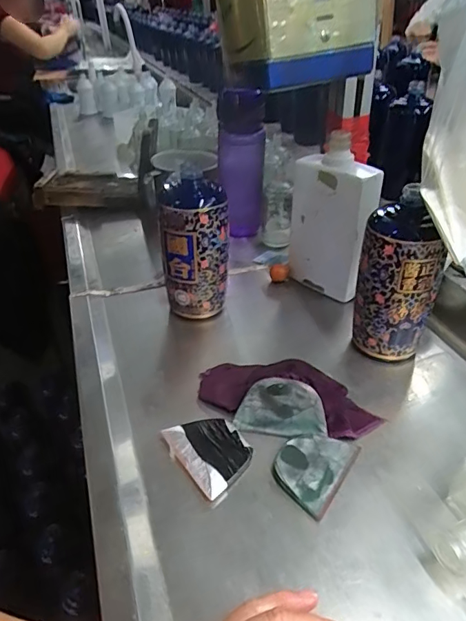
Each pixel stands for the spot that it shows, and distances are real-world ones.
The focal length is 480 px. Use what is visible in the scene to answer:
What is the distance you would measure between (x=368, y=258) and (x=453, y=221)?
0.294ft

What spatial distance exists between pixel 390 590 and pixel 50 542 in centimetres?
67.8

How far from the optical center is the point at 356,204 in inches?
22.82

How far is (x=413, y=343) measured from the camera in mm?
529

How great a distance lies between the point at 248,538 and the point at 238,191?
0.582 metres

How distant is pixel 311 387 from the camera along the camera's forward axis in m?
0.465

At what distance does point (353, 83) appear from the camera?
58.5 centimetres

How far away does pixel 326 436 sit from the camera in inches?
17.37

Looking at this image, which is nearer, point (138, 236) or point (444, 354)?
point (444, 354)

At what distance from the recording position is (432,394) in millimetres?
506

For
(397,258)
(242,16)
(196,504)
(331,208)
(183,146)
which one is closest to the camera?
(196,504)

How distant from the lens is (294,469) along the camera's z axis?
0.408 metres

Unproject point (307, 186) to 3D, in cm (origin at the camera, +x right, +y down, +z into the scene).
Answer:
(9.5, -15.8, 60.8)

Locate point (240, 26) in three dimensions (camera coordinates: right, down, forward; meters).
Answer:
(0.008, -0.323, 0.541)

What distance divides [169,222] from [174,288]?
9.2 cm

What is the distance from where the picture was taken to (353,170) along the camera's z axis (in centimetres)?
56.0

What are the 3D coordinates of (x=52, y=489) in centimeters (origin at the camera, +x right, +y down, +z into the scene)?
(-33.8, 33.6, 89.4)

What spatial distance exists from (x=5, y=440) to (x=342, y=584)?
88.8cm

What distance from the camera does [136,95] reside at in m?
1.485

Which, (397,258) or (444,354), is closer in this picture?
(397,258)

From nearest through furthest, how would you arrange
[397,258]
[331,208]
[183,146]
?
[397,258], [331,208], [183,146]

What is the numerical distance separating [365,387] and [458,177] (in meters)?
0.226

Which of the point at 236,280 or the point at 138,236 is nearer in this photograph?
the point at 236,280
